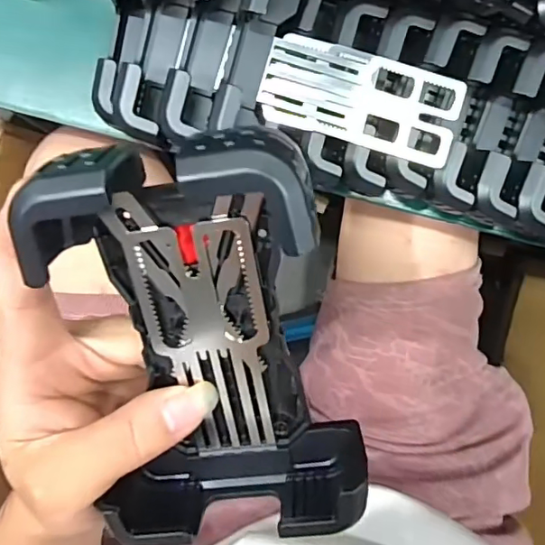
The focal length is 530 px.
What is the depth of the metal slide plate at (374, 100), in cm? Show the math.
Edges: (263, 73), (457, 125)
Physical span ≈ 9.8 cm
Span in pixels = √((457 - 263)² + (125 - 73)²) = 201 px
Distance from the camera = focal length × physical span / span in pixels = 530 × 9.8 / 201 = 25.8 cm
